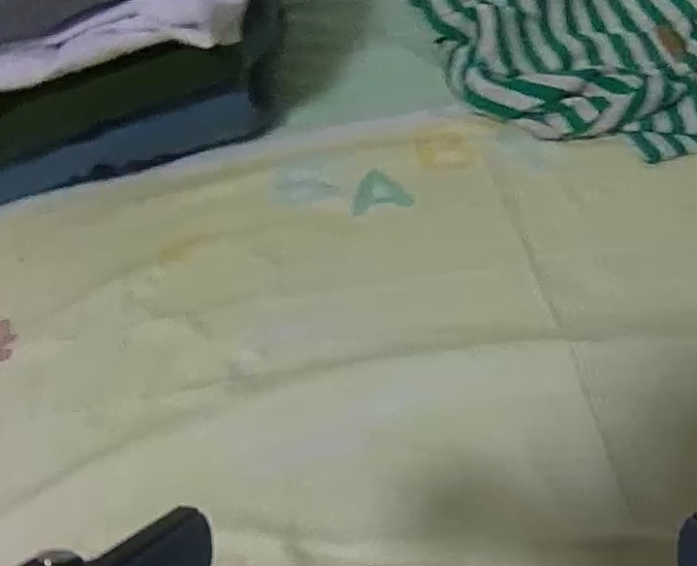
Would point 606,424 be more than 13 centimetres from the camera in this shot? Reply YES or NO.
YES
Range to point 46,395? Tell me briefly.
35.1 centimetres or so.
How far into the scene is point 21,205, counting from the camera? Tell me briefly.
It's roughly 47.2 centimetres from the lens.
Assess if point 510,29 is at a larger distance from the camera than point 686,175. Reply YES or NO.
YES
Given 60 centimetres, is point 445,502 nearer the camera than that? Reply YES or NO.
YES
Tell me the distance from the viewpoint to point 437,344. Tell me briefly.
That's 32.4 centimetres.
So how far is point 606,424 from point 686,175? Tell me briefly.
They're about 17.0 centimetres apart.
